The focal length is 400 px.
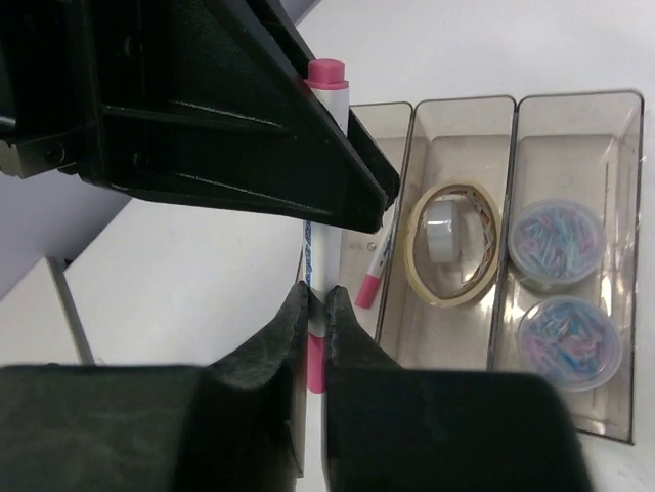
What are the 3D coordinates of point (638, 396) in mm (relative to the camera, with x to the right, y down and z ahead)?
(207, 104, 273)

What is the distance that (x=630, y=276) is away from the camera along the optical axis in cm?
27.5

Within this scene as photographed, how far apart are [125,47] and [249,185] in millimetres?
46

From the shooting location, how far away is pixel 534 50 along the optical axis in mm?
363

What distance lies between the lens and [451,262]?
0.346 meters

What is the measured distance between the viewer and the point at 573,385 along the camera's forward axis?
24.7 cm

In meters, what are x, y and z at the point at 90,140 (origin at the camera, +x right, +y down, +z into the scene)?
(-0.066, -0.028, 0.108)

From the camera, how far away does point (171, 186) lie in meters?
0.116

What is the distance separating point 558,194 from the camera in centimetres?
32.5

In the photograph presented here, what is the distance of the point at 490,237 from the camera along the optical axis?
0.325m

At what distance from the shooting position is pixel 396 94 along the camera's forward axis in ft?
1.346

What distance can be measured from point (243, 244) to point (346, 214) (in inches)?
13.52

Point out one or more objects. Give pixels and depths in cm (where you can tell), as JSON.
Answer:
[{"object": "pink-tipped pen", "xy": [374, 269], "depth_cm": 36.5}, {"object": "small clear ring", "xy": [442, 229]}, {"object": "pink cap", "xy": [326, 73], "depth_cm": 10.3}]

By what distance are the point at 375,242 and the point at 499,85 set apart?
184 millimetres

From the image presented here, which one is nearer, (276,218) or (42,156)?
(42,156)

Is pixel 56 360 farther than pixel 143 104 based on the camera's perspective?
Yes
